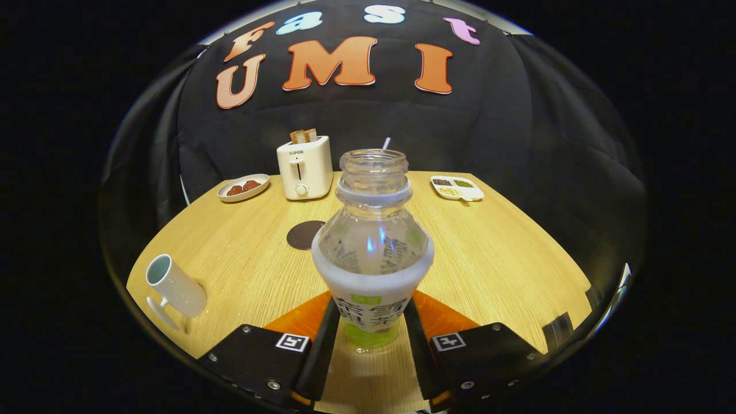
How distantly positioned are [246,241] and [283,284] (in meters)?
0.16

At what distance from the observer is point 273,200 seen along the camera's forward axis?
1.605 ft

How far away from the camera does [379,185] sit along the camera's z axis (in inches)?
2.86

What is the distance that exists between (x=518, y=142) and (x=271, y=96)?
3.489 feet

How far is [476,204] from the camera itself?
46.0 cm

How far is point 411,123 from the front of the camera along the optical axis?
1.955ft

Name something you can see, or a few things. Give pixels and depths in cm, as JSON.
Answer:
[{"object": "bottle", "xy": [372, 246], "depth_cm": 7.9}]

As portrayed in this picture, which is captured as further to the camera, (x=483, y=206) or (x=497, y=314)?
(x=483, y=206)

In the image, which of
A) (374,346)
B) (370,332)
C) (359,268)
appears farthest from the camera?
(374,346)

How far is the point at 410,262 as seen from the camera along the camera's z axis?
81 mm

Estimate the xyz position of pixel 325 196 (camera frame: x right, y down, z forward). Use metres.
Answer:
(-0.128, -0.055, 0.499)

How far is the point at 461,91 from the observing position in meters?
0.50

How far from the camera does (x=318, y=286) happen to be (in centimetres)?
23.3

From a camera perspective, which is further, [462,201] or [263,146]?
[263,146]

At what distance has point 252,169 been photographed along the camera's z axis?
72.4cm

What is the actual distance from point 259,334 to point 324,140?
50.4cm

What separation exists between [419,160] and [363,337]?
681 mm

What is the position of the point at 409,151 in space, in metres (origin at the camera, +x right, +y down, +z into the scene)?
(0.138, -0.270, 0.661)
